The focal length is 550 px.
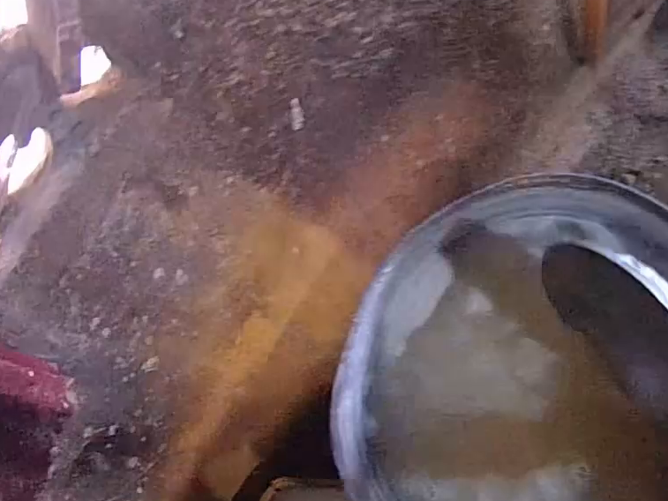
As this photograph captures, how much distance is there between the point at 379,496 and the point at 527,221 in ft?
1.479

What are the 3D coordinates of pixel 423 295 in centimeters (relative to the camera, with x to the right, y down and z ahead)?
(13.3, 6.7, 80.6)

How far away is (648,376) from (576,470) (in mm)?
168

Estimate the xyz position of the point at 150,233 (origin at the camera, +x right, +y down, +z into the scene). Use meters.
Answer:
(-0.181, -0.020, 0.511)

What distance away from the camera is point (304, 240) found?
29.13 inches

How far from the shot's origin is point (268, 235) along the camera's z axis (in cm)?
67.2

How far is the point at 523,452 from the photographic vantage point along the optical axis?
2.339 feet

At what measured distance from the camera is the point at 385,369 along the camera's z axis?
32.71 inches

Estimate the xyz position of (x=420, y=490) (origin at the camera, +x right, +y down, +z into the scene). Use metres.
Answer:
(0.117, 0.355, 0.746)

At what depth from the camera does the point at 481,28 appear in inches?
28.95

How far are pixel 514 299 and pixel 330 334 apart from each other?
34.3 centimetres

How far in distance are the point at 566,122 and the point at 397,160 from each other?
2.279 ft

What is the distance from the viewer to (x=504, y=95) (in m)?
0.945

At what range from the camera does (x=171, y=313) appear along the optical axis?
0.605 metres

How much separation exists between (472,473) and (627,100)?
1090mm

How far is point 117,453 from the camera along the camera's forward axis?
0.647 meters

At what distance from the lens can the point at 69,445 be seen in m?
0.549
